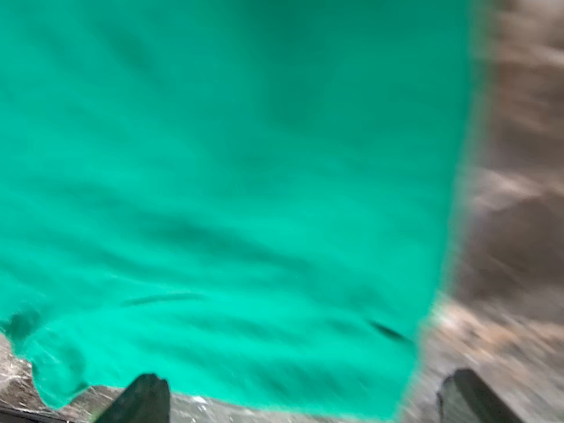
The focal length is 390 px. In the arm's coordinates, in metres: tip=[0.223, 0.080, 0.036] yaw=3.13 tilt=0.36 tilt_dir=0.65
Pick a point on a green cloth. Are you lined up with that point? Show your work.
Green cloth: at (110, 80)
Spot straight below the gripper: (333, 293)
Gap right in the picture ≈ -0.054 m
Gap up in the picture ≈ 0.058 m
Picture right, in the arm's axes = (cos(yaw), sin(yaw)) = (cos(3.13), sin(3.13)) = (-1.000, 0.012)
Picture up, in the arm's axes = (-sin(yaw), cos(yaw)) = (-0.012, -1.000)
Move = gap right × picture right + gap up × picture up = -0.054 × (-1.000, 0.012) + 0.058 × (-0.012, -1.000) = (0.053, -0.059) m
Target = tip + move = (0.223, 0.080) + (0.053, -0.059) = (0.276, 0.021) m
Distance to move = √(0.053² + (-0.059)²) = 0.079 m
Lined up (within 0.02 m)? 0.079 ≥ 0.02, so no
